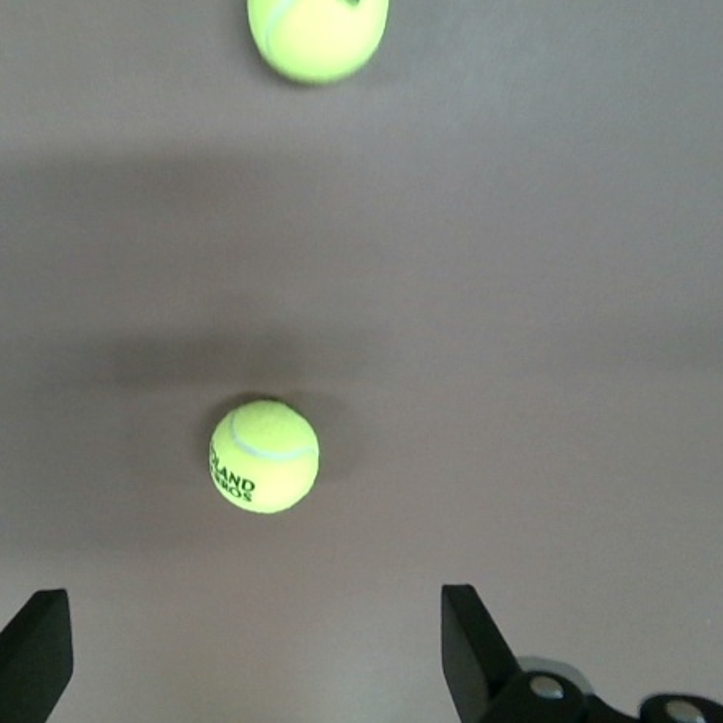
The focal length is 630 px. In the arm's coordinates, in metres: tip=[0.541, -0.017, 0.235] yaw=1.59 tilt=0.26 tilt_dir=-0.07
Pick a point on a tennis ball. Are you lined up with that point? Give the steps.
Tennis ball: pixel (317, 25)
Going straight down, the gripper lands at: (284, 321)
Gap right in the picture ≈ 0.020 m
Gap up in the picture ≈ 0.155 m
Picture right, in the arm's axes = (cos(yaw), sin(yaw)) = (cos(1.59), sin(1.59)) = (-0.019, 1.000)
Picture up, in the arm's axes = (-sin(yaw), cos(yaw)) = (-1.000, -0.019)
Move = gap right × picture right + gap up × picture up = 0.020 × (-0.019, 1.000) + 0.155 × (-1.000, -0.019) = (-0.155, 0.017) m
Goal = tip + move = (0.541, -0.017) + (-0.155, 0.017) = (0.386, 0.000) m
Length of the move = √((-0.155)² + 0.017²) = 0.156 m
Lined up (within 0.02 m)? 0.156 ≥ 0.02, so no
